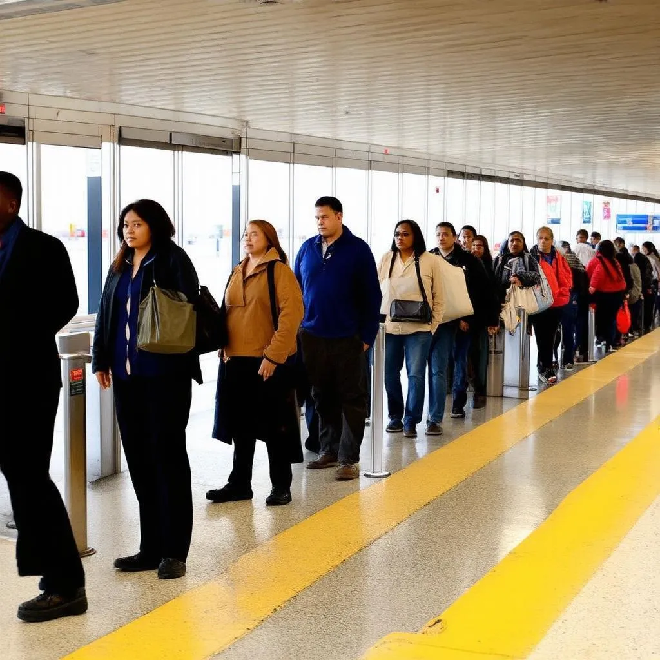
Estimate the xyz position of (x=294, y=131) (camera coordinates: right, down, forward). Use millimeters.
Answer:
(-495, -2793, 13039)

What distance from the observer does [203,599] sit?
13.1ft

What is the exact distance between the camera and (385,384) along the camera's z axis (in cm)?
817

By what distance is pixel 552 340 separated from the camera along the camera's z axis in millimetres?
10711

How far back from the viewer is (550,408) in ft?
29.1

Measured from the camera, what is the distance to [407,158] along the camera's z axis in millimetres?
16500

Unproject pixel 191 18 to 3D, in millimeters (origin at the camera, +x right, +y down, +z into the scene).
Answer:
(-893, -2004, 5949)

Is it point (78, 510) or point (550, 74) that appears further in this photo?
point (550, 74)

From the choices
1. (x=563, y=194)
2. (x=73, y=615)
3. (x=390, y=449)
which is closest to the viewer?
(x=73, y=615)

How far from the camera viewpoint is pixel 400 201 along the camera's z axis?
54.5ft

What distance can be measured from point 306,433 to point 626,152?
9.97 meters

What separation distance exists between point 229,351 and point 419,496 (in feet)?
4.95

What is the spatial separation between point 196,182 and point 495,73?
5.42 m

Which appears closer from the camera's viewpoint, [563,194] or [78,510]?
[78,510]

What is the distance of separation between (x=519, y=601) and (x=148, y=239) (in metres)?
2.26

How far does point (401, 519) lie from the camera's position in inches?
207

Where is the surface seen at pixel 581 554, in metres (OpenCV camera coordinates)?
(1.18, 1.06, 4.35)

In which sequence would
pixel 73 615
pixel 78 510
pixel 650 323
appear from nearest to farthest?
pixel 73 615
pixel 78 510
pixel 650 323

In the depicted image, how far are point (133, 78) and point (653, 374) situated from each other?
6994mm

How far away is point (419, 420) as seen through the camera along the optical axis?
7.67 meters

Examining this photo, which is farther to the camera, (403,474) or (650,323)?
(650,323)

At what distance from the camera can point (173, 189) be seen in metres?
11.9

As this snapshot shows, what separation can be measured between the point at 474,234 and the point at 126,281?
19.5ft
